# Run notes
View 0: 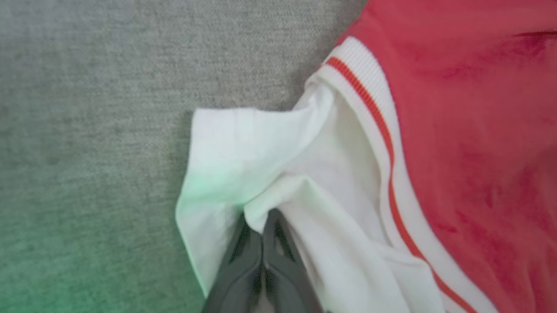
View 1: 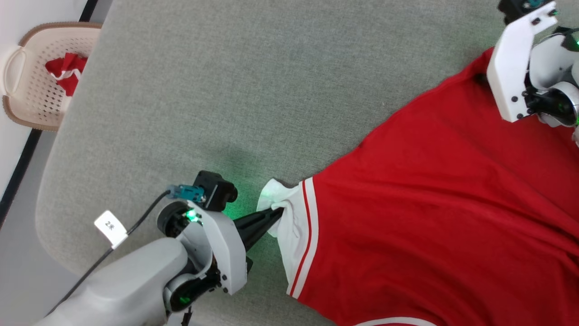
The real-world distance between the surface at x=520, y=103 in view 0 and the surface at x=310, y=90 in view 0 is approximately 108 mm.
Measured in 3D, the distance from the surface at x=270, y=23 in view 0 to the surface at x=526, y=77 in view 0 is 128 mm.
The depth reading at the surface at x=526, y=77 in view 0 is 139 mm.
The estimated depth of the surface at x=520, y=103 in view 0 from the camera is 135 mm.
